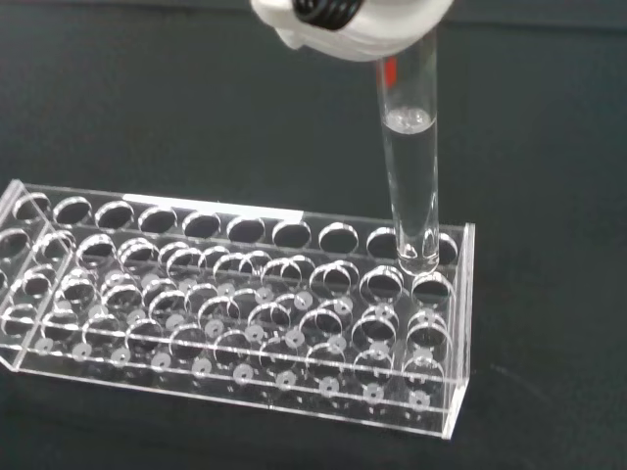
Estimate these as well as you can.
Prompt: The spot at (602, 194) is how far from the camera, in cm?
Response: 38.2 centimetres

Prompt: The spot at (549, 70) is how far from the camera, in cm?
Response: 45.3 centimetres

Prompt: The spot at (329, 196) is how far from the camera, in cm?
Response: 39.7 centimetres

